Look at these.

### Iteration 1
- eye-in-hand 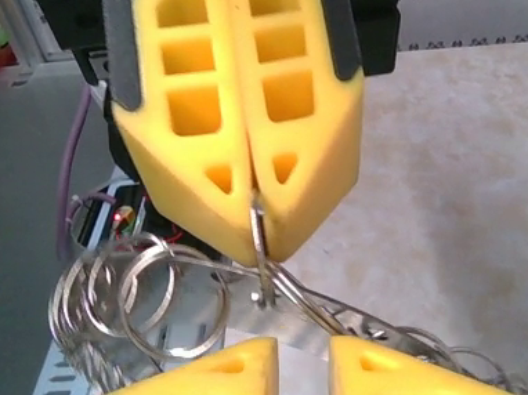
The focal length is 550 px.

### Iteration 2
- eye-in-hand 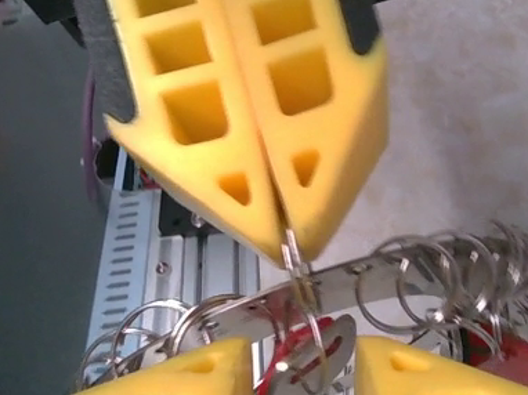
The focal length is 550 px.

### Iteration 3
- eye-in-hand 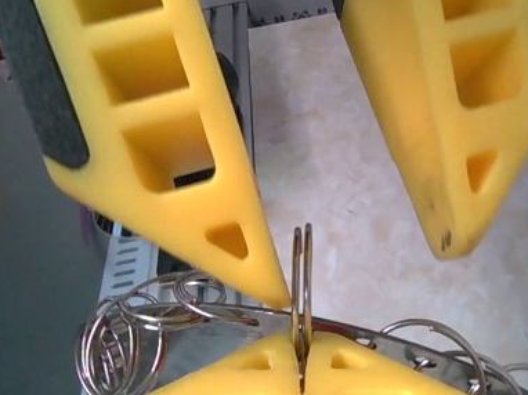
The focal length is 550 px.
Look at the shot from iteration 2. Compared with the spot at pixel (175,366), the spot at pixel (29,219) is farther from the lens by 41.3 centimeters.

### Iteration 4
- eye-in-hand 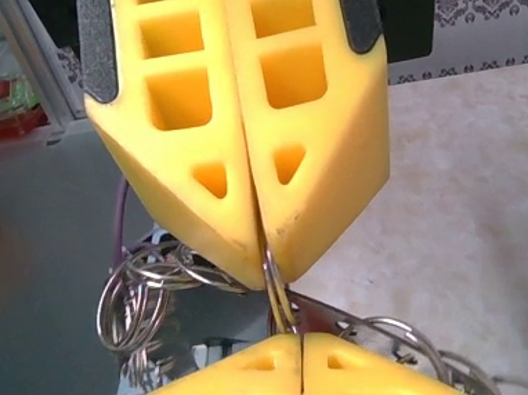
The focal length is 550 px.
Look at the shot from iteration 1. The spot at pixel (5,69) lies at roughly 73.2 centimeters from the camera.
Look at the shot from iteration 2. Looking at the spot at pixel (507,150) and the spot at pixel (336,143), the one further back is the spot at pixel (507,150).
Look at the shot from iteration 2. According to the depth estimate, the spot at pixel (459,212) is 42.8 centimeters from the camera.
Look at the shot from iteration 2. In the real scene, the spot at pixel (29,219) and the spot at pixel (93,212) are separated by 5.8 centimeters, point to point.
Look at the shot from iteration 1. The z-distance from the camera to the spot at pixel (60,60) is 73.0 centimeters.
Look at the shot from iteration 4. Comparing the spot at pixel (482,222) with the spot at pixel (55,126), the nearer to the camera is the spot at pixel (482,222).
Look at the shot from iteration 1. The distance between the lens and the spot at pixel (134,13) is 11.1 centimeters.
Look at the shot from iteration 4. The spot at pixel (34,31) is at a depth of 69.4 centimeters.
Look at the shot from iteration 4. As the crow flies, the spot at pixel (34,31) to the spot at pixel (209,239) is 70.2 centimeters.
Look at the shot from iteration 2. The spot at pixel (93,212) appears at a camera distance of 48.7 centimeters.
